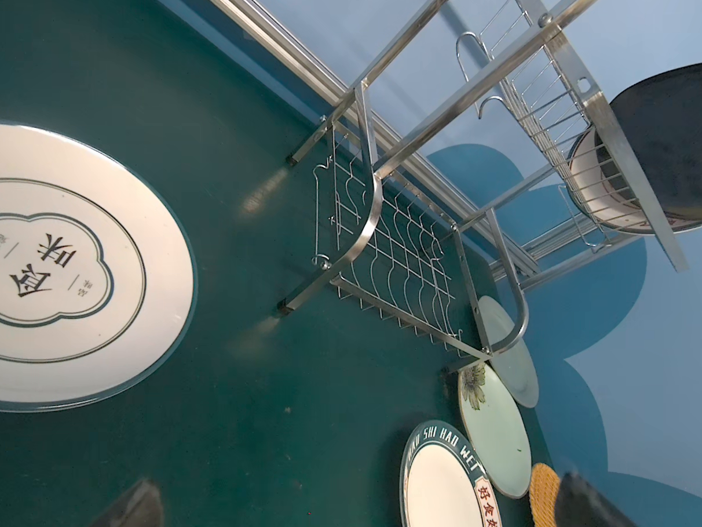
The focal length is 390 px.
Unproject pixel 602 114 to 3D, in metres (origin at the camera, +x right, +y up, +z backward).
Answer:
(0.171, 0.094, -0.259)

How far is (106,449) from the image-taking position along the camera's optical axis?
0.256m

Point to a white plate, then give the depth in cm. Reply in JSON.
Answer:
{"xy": [3, 265], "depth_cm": 25.4}

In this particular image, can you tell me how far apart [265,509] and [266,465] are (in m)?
0.030

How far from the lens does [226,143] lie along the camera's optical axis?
455mm

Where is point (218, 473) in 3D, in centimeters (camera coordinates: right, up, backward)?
(-10.0, -14.9, -29.7)

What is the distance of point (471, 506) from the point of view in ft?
1.573

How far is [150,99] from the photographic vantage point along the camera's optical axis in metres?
0.403

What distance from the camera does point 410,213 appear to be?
707 mm

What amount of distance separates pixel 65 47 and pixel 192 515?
389mm

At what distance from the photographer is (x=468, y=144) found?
2.310 ft

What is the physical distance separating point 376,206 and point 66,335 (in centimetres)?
24.7

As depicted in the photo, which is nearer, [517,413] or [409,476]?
[409,476]

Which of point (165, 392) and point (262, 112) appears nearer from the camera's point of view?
point (165, 392)

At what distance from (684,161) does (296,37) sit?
0.482m

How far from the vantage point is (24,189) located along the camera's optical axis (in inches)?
10.98

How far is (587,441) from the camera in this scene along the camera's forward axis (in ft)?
2.466
